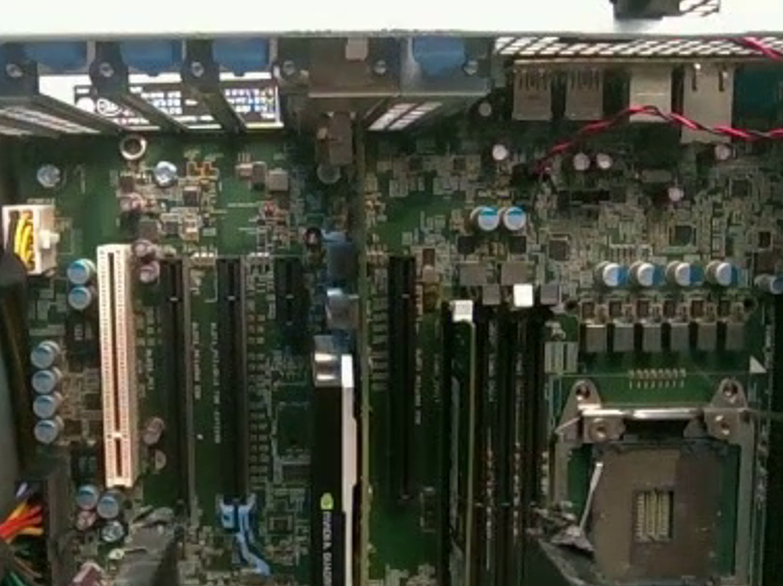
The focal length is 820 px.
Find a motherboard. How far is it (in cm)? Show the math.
Position in the image: (266, 266)
Endpoints: (35, 420), (758, 414)
Span in the image = √((758 − 35)² + (420 − 414)²) = 723 px
Actual span ≈ 26.7 cm
Depth = focal length × actual span ÷ span in the image = 820 × 26.7 ÷ 723 = 30.3 cm
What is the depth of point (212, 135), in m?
0.291
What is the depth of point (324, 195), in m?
0.294
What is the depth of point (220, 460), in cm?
30.3
